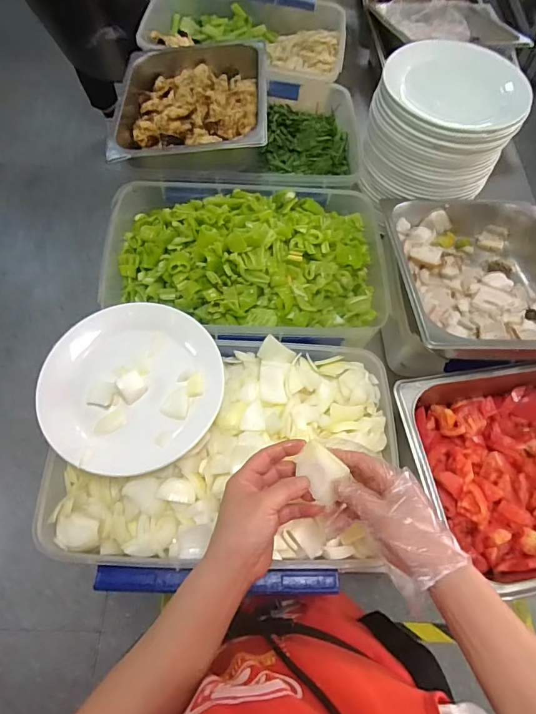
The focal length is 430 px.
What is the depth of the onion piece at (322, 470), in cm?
43.3
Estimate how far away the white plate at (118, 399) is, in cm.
57.8
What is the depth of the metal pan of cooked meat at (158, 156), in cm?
83.1
